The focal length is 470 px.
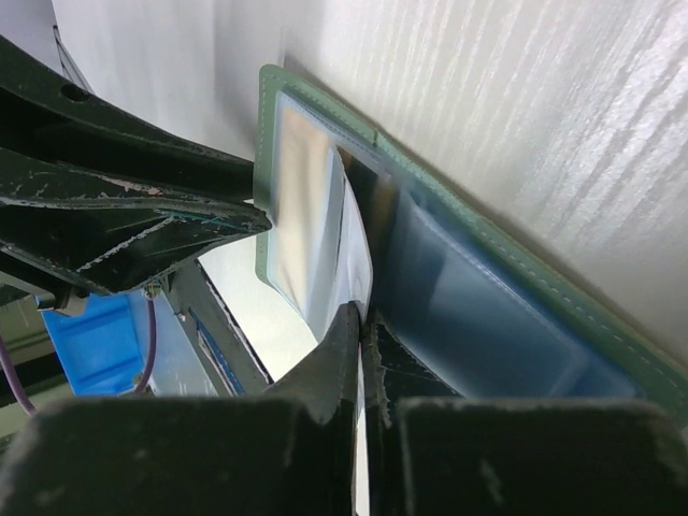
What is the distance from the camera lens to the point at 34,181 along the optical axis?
0.157 m

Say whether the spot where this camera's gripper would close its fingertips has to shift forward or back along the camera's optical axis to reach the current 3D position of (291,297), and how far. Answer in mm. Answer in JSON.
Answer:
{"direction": "forward", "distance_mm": 56}

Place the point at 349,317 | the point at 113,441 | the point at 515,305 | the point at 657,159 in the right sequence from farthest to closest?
the point at 349,317 → the point at 515,305 → the point at 657,159 → the point at 113,441

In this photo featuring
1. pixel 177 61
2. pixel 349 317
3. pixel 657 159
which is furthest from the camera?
pixel 177 61

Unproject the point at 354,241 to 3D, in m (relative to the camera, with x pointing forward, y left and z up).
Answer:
(0.143, -0.003, 0.005)

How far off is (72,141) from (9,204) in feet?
0.104

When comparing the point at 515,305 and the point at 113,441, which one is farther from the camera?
the point at 515,305

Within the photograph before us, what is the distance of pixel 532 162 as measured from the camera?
0.324 feet

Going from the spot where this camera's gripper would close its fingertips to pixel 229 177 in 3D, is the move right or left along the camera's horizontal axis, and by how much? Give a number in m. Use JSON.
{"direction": "left", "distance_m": 0.053}

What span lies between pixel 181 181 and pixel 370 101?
9.5 cm

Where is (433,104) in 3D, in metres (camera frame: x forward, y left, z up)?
(0.117, -0.023, 0.039)

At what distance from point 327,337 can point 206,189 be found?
11.0 centimetres

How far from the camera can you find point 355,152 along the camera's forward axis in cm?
13.8

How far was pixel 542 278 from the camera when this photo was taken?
0.100 m

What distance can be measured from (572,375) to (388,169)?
70 millimetres

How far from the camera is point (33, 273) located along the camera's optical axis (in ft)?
0.631

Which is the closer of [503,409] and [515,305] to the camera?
[503,409]

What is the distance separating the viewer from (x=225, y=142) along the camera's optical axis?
0.781 feet

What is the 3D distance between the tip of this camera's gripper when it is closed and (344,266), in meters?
0.016

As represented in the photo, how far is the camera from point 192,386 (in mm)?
498

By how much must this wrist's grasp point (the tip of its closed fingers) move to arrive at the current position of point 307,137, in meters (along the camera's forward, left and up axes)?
(0.006, 0.018, 0.057)

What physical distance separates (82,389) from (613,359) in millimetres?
891

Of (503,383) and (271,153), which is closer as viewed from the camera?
(503,383)

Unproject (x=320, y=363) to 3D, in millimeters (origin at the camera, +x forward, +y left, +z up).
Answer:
(94, 5, -21)

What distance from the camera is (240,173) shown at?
192 millimetres

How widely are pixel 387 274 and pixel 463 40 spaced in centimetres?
6.9

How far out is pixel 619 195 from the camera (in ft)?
0.279
